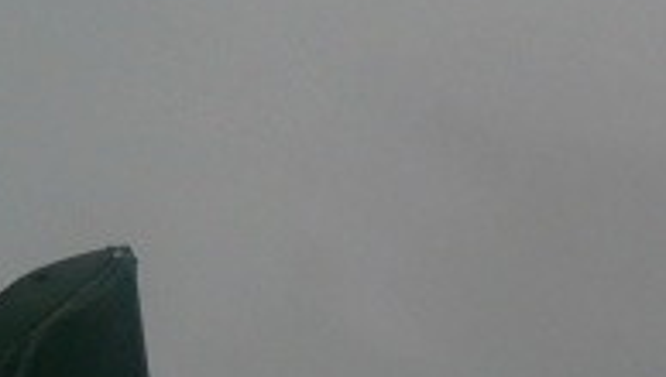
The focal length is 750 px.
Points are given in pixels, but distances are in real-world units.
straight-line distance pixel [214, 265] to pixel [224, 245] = 6 mm
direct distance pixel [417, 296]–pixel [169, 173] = 80 mm
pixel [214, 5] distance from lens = 259 mm
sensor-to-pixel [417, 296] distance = 180 mm
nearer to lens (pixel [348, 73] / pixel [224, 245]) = pixel [224, 245]
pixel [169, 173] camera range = 216 mm
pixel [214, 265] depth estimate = 194 mm
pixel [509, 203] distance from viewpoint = 193 mm
